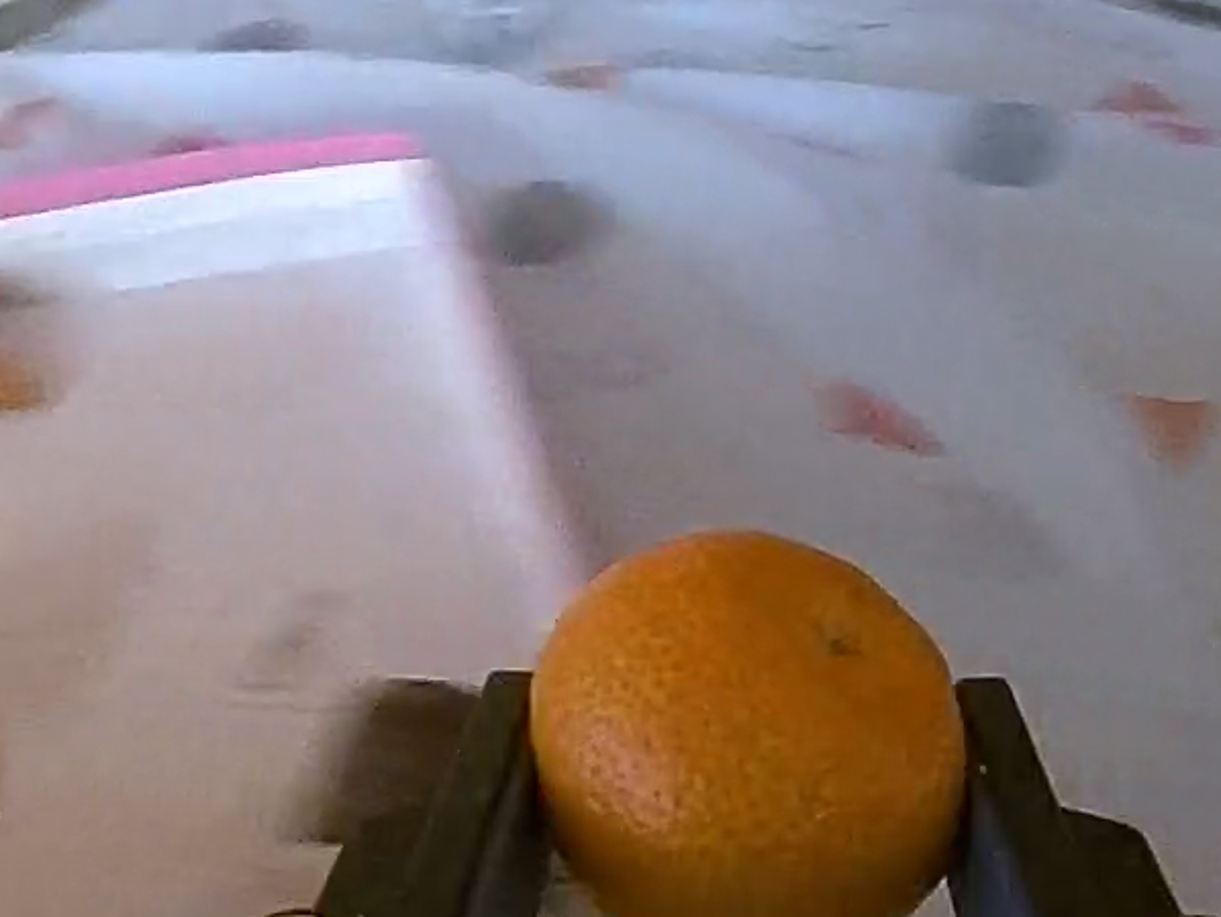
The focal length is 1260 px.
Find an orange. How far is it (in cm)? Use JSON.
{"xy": [746, 717], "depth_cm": 9.7}
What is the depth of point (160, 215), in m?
0.257
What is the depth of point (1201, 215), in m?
0.353
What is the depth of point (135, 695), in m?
0.190
